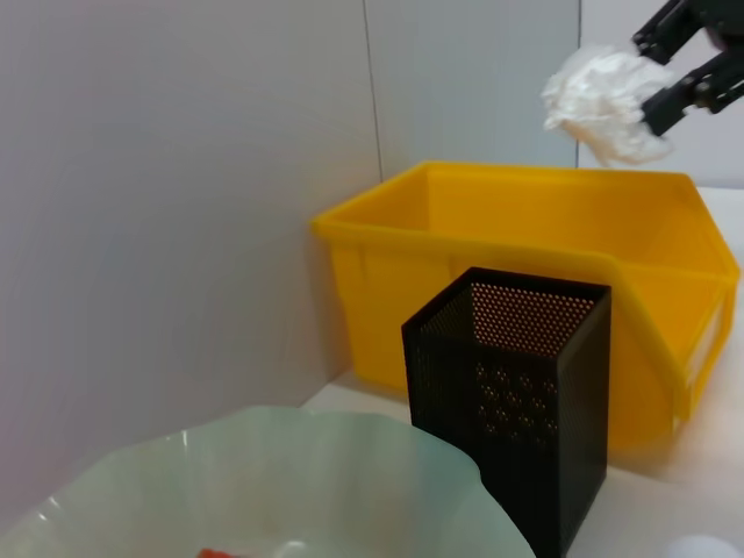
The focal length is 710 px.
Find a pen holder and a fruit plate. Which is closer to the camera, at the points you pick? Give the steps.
Pen holder: at (512, 430), depth ~ 30.0 cm
Fruit plate: at (291, 464), depth ~ 34.5 cm
Comparison: 30.0 < 34.5
Closer to the camera: pen holder
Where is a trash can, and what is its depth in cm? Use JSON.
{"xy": [512, 231], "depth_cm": 49.7}
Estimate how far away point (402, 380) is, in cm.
45.2
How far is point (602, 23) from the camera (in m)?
0.75
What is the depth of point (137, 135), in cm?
33.1
